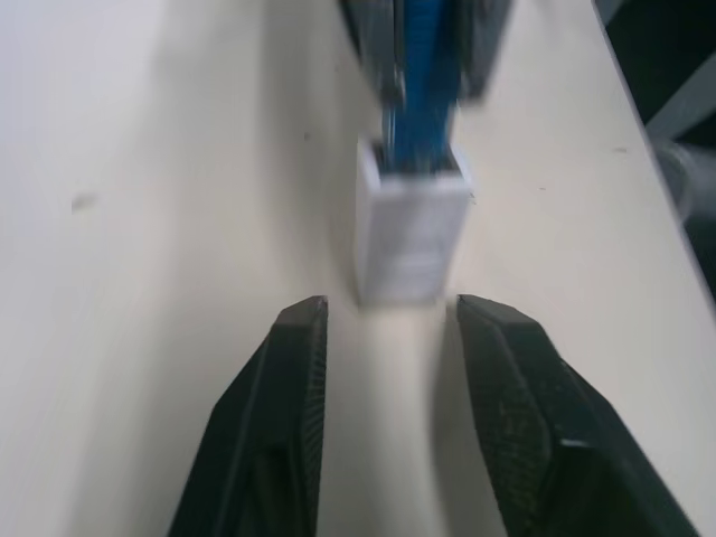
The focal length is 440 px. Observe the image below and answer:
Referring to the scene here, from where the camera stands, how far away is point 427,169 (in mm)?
80

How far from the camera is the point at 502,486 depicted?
2.90 inches

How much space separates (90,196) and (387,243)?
86mm

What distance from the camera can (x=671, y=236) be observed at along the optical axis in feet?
0.407

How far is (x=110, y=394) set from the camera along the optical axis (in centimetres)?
9.3

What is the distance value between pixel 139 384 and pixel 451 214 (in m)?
0.075

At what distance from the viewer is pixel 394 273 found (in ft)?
0.311

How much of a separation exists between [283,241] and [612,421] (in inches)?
3.19

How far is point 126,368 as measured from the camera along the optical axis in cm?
9.6

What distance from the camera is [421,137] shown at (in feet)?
0.248

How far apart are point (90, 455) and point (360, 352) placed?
0.059m

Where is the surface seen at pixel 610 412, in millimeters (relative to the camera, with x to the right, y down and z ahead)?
(37, 21, 63)

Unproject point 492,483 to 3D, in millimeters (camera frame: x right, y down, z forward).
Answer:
(24, 39, 79)

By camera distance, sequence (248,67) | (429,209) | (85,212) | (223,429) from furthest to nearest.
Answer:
1. (248,67)
2. (85,212)
3. (429,209)
4. (223,429)

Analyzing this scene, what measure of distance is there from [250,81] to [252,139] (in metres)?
0.028

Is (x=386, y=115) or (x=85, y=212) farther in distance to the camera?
(x=85, y=212)

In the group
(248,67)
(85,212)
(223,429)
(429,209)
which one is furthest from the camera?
(248,67)

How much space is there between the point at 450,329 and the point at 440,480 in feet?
0.108

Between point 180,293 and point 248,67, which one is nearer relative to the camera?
point 180,293

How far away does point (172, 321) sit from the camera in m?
0.102

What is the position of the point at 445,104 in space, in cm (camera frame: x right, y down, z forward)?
(1.4, -2.7, 7.2)

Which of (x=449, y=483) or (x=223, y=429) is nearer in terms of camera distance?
(x=223, y=429)

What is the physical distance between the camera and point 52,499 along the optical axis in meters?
0.083
